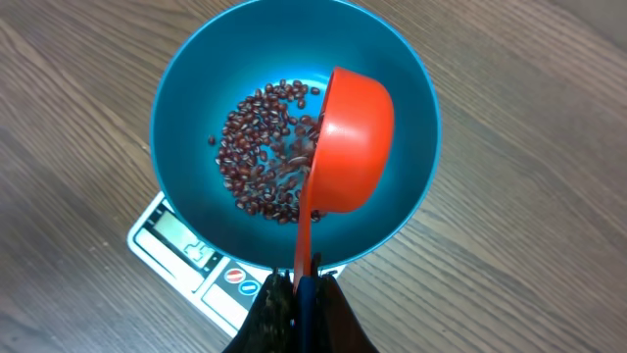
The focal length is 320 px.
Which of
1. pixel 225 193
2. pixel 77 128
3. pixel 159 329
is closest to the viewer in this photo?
pixel 225 193

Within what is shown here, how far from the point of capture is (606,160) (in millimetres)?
289

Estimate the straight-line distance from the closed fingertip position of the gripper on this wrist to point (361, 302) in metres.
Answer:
0.186

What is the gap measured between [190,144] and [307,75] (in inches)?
4.04

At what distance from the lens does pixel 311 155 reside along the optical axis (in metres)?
0.234

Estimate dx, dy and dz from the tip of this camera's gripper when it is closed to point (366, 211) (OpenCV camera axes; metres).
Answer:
(0.040, -0.009, 0.129)

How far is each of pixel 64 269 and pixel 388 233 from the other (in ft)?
0.877

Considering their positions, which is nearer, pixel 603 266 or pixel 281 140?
pixel 281 140

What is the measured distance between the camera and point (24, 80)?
29.1cm

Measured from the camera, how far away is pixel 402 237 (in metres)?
0.272

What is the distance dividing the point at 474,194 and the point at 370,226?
135 mm

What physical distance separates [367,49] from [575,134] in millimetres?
228

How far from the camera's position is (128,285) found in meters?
0.260

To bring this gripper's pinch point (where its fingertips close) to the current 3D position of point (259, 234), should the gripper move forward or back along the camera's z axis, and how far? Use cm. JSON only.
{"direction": "forward", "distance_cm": 11.7}

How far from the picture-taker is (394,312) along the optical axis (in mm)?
261

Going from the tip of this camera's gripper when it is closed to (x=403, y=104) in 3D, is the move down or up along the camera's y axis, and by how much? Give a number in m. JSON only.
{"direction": "up", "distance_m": 0.082}

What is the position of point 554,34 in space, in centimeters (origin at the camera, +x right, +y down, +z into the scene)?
(24.1, -13.9, 31.1)

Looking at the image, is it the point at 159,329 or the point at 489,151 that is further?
the point at 489,151

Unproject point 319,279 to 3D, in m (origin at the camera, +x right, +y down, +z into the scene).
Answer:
(0.003, 0.029, 0.087)

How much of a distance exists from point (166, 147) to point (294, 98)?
0.339 feet

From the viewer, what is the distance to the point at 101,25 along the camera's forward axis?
304mm

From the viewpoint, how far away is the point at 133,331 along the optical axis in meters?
0.254

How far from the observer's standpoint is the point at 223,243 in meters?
0.176

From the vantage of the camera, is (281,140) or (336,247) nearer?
(336,247)

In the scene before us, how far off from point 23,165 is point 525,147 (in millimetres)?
451

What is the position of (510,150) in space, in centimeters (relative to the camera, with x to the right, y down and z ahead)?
(18.3, -2.3, 28.8)

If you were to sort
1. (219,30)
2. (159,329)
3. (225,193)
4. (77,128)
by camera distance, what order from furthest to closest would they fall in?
1. (77,128)
2. (159,329)
3. (225,193)
4. (219,30)
